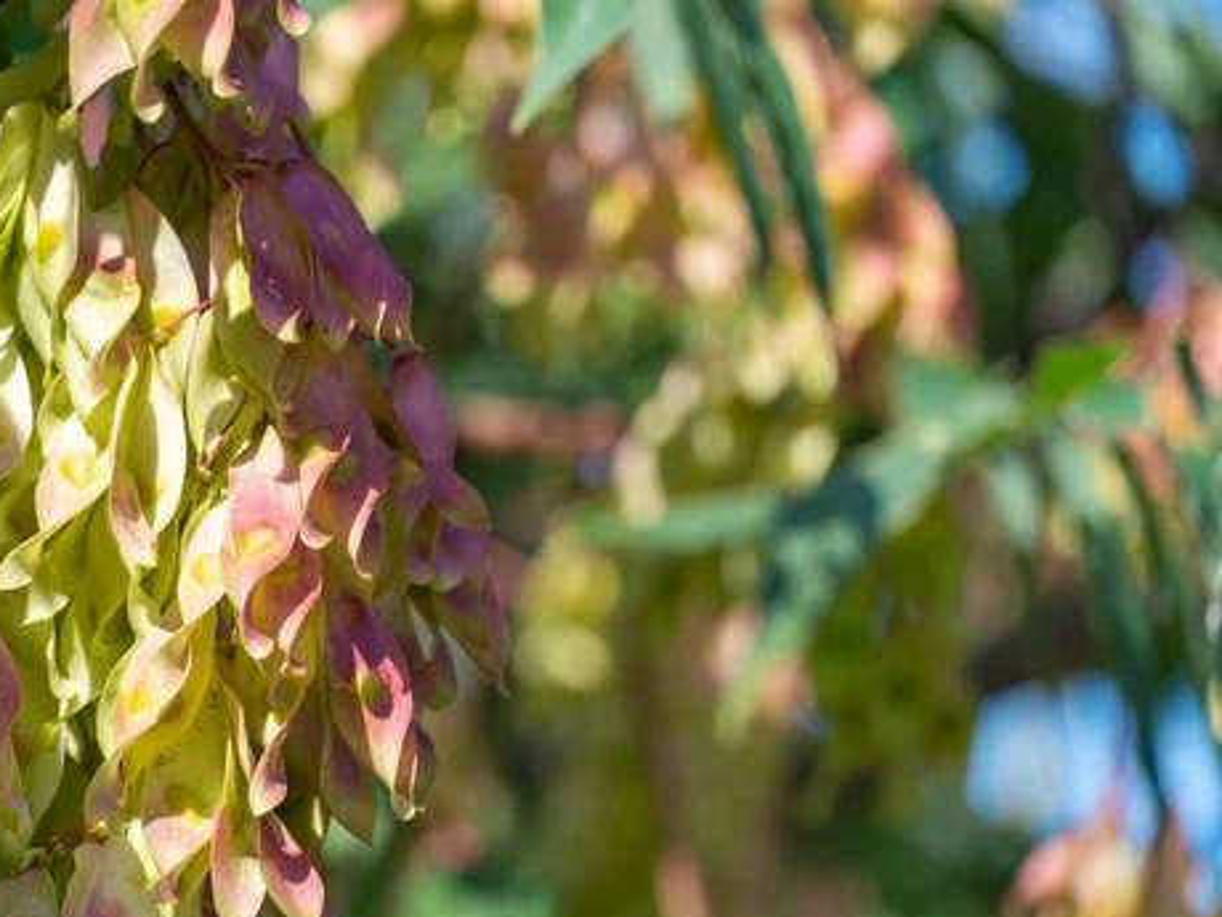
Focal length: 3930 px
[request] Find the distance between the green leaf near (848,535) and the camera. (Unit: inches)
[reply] 36.0
